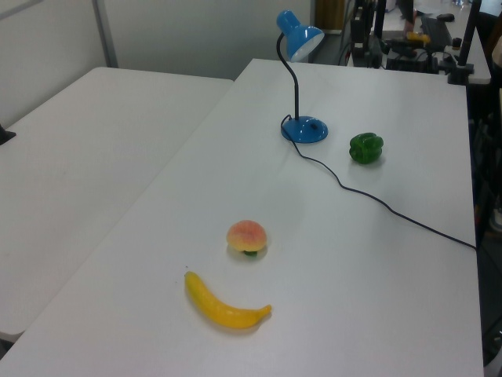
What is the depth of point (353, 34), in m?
0.982
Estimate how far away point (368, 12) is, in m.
0.980
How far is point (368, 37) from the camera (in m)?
1.049
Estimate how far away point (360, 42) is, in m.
1.005
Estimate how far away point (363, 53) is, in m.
1.028
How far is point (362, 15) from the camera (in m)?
0.978
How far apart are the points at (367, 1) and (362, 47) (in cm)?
9.7
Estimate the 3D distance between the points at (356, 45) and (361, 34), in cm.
4.3
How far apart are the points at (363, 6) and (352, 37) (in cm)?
6.2
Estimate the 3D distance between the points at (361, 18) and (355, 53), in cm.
9.3
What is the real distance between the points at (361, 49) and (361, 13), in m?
0.081
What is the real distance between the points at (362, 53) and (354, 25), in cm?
8.3
